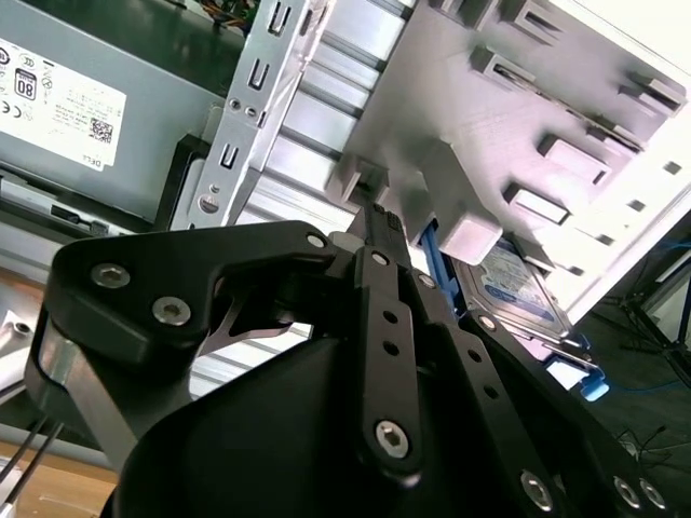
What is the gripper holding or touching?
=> Disk
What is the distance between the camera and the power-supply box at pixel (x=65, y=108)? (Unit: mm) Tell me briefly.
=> Looks like 192 millimetres.
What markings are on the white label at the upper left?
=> The label has small printed text, symbols and a square QR-style code.
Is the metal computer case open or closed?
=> The case is open, with its inside parts showing.
